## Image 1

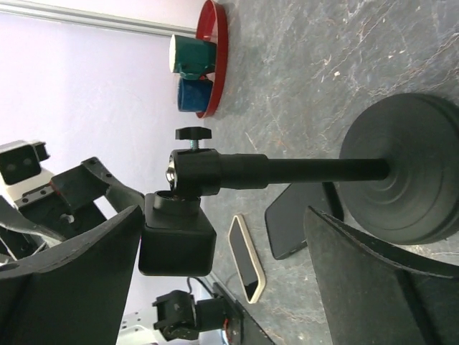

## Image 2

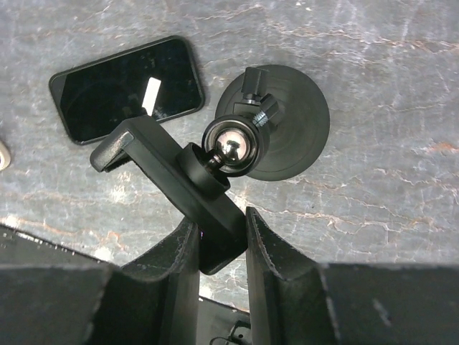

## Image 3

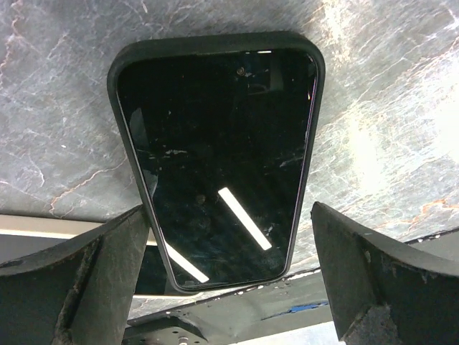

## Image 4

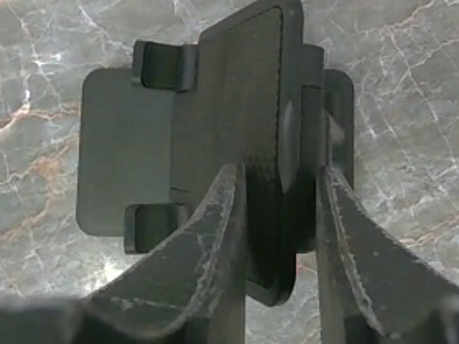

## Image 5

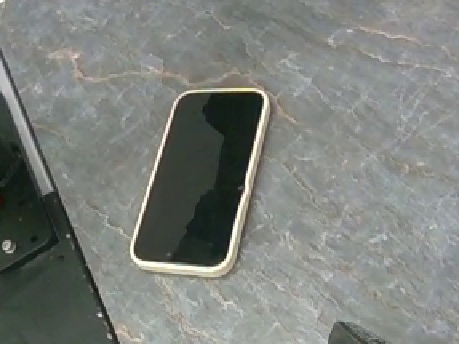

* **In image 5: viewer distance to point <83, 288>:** 435 mm
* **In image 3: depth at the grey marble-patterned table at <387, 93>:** 119 mm
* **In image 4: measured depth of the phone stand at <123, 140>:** 275 mm
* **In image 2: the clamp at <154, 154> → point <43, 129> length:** 267 mm
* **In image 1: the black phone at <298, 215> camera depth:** 335 mm
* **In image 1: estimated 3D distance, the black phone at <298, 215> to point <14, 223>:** 301 mm
